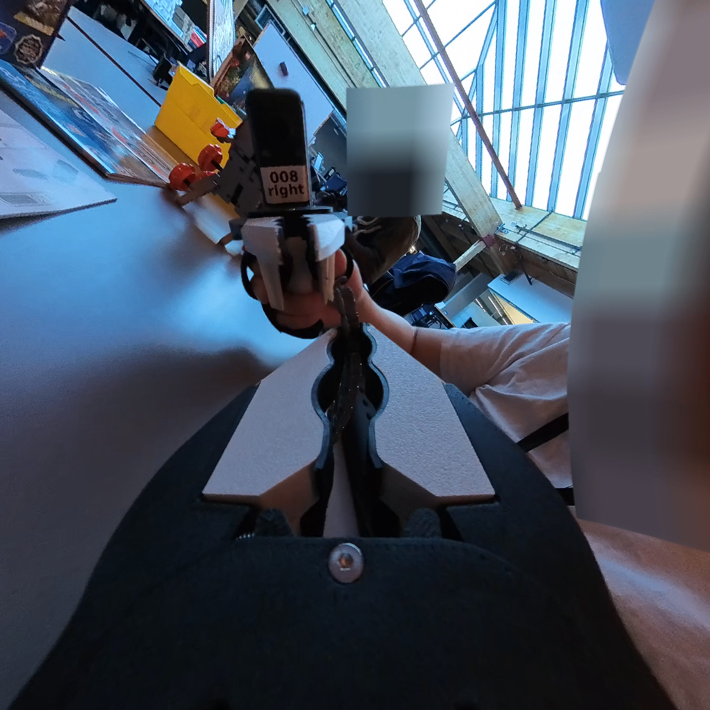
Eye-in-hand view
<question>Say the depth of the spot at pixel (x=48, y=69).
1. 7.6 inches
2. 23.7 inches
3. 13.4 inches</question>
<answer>3</answer>
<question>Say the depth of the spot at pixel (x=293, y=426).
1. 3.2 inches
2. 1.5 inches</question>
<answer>1</answer>
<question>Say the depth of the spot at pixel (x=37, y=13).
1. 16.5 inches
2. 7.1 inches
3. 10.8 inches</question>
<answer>3</answer>
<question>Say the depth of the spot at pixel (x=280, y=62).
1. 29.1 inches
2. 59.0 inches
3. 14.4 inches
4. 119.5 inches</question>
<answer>4</answer>
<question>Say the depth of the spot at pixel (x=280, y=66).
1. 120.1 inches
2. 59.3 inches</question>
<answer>1</answer>
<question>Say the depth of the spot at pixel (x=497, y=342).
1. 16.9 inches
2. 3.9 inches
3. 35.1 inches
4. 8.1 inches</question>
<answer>1</answer>
